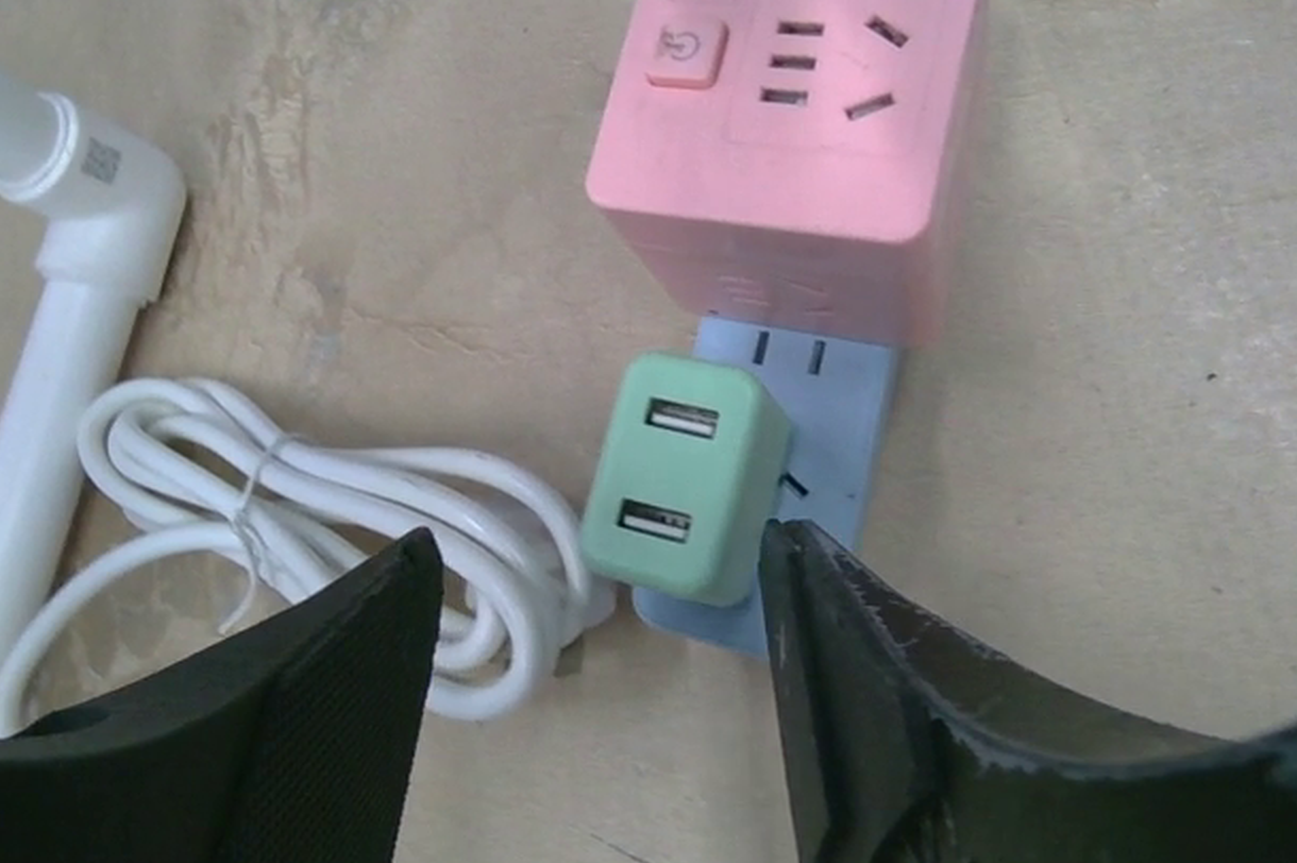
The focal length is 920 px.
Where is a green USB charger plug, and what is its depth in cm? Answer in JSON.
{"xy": [698, 432], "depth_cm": 15.4}
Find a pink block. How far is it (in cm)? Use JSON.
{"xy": [779, 173], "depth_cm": 14.7}
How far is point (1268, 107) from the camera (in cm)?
21.1
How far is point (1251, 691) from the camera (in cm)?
18.4
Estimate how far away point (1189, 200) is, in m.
0.21
